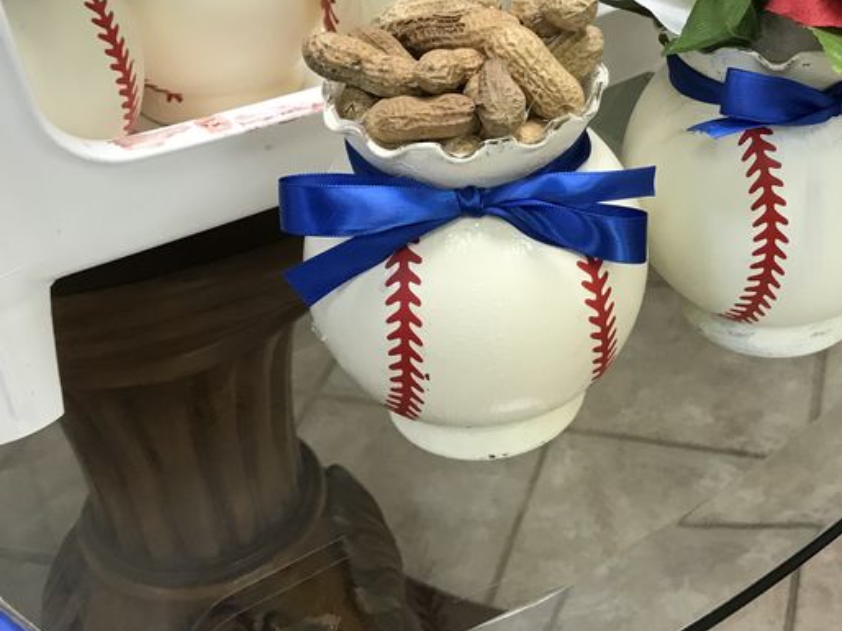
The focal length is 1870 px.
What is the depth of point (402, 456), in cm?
76.1
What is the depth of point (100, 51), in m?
0.732
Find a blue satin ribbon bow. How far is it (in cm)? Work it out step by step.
Location: (434, 207)
Endpoints: (280, 226), (651, 194)
Size in pixels = √((651 - 280)² + (226 - 194)²) = 372 px
Real size ≈ 13.5 cm
Depth = focal length × real size / size in pixels = 1870 × 13.5 / 372 = 67.9 cm
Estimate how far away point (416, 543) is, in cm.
75.7
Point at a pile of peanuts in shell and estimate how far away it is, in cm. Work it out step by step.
Location: (466, 66)
Endpoints: (315, 72), (600, 49)
Size in pixels = √((600 - 315)² + (72 - 49)²) = 286 px
Real size ≈ 10.3 cm
Depth = focal length × real size / size in pixels = 1870 × 10.3 / 286 = 67.3 cm
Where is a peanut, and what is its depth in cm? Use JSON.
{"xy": [436, 5], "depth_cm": 68.9}
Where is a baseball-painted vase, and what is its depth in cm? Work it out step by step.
Location: (479, 308)
Endpoints: (449, 456), (600, 69)
Size in pixels = √((600 - 449)² + (456 - 69)²) = 415 px
Real size ≈ 15.3 cm
Depth = focal length × real size / size in pixels = 1870 × 15.3 / 415 = 68.9 cm
